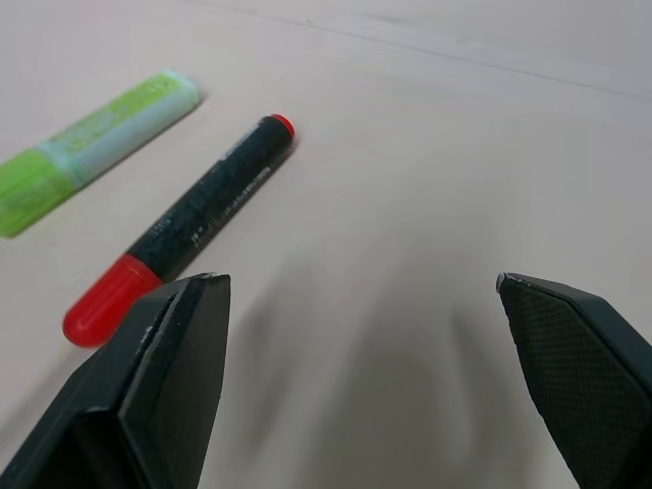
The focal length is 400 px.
The point at (185, 142) lies at roughly 18.4 centimetres from the camera.
The point at (166, 108) lies at roughly 18.8 centimetres from the camera.
The point at (621, 333) lies at roughly 6.6 centimetres from the camera.
The marker @ (182, 235) lies at roughly 14.2 centimetres from the camera.
